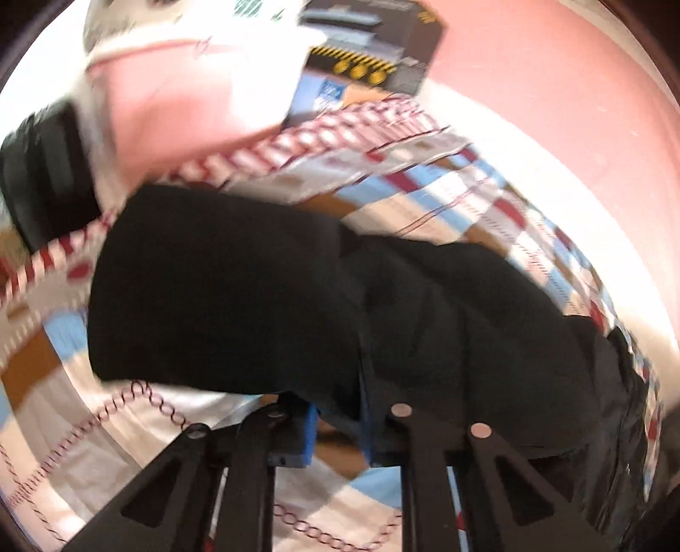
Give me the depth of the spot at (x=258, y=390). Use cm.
Approximately 9.9 centimetres.
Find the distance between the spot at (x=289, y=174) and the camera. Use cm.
Approximately 24.4 centimetres.
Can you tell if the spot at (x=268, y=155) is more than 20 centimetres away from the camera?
Yes.
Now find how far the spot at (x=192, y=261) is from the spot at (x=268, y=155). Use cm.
Approximately 20.9 centimetres.
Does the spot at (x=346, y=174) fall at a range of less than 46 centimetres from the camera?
Yes.
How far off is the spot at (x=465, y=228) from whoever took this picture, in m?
Approximately 0.291 metres.
